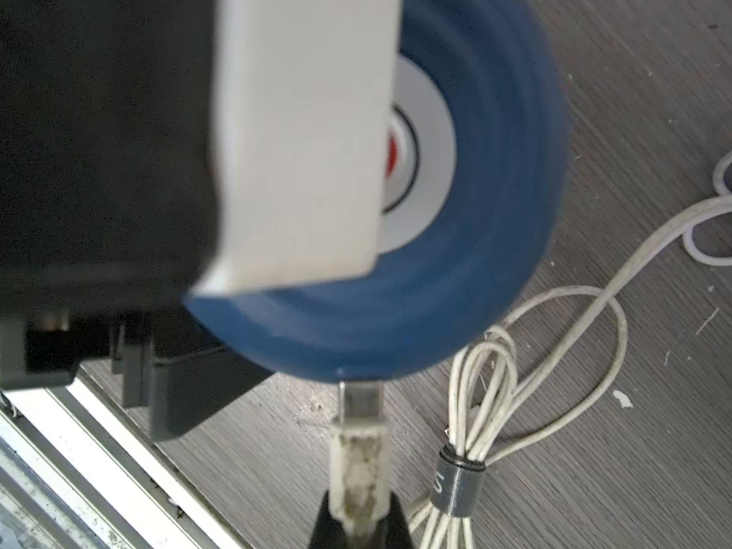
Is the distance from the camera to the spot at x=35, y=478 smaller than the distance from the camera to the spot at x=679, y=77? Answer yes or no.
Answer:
no
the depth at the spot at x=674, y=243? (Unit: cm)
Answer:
approximately 21.0cm
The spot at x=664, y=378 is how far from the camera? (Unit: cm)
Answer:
approximately 21.7cm
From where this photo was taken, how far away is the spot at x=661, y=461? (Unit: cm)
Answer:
approximately 22.2cm
